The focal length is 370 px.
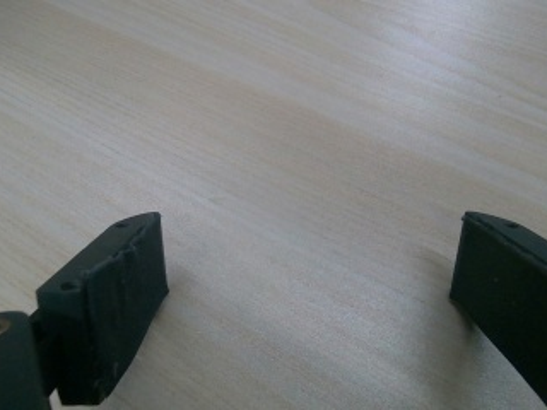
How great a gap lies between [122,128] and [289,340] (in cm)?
9.2

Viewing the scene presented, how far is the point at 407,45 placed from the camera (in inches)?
6.01

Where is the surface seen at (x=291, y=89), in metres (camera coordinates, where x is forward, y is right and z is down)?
(0.141, 0.007, -0.044)

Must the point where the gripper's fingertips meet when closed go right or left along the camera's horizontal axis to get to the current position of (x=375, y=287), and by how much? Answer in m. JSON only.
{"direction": "right", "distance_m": 0.019}

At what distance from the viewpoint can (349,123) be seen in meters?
0.133

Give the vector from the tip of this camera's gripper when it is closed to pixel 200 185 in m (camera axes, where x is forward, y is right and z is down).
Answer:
(0.009, -0.033, -0.013)

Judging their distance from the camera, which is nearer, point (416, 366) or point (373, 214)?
point (416, 366)

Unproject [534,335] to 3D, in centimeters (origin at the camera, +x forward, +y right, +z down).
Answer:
(6.6, 4.7, 2.3)

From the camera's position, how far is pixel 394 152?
12.7 centimetres

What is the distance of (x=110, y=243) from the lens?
0.072 meters

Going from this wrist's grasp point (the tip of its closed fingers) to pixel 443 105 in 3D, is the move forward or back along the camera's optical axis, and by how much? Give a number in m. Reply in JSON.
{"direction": "forward", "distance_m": 0.025}

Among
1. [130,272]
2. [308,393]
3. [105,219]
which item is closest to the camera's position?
[130,272]

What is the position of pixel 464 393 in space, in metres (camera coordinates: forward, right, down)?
(0.092, 0.048, 0.047)

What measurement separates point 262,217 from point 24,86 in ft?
0.357

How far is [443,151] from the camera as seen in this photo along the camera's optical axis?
0.416 feet

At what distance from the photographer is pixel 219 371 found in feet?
0.311

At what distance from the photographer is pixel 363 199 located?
0.118 meters

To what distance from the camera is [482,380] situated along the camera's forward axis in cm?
9.3

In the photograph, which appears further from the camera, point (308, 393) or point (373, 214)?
point (373, 214)

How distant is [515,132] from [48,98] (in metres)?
0.172

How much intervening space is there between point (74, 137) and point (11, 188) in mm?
26

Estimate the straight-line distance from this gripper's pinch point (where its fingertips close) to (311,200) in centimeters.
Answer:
1.0

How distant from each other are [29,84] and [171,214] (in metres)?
0.084

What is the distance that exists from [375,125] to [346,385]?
86 mm

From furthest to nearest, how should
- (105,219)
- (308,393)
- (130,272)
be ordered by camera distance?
(105,219) > (308,393) > (130,272)

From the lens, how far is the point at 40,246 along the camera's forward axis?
4.38 inches
